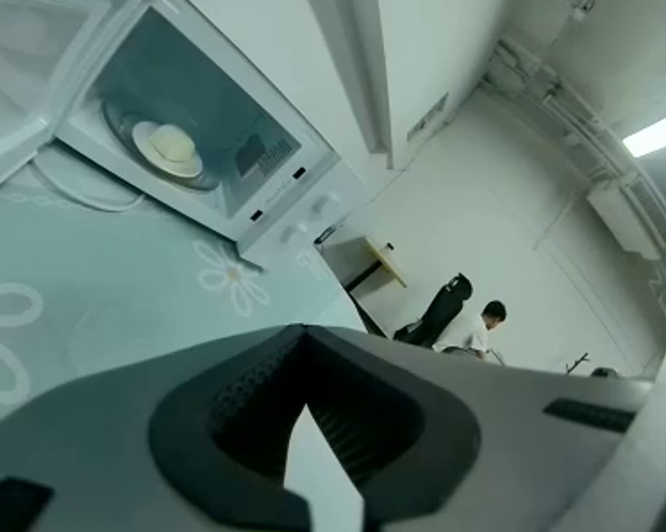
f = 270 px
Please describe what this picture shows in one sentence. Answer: A gripper is positioned near an open white microwave containing a pale item on a plate, while a person in a white shirt sits in the background of the room.
Tell me how far into the scene the dish at column 166, row 150 sits, measured from the camera. Tell me briefly. Answer: 0.34 m, roughly.
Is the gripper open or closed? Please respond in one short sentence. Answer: The gripper appears to be closed.
What's the range from the camera to the spot at pixel column 449, row 40? Answer in a sentence. Answer: I'd say 1.20 m.
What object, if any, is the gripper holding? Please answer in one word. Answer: Nothing
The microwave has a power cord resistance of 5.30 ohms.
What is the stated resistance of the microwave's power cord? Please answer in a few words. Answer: 5.30 ohms
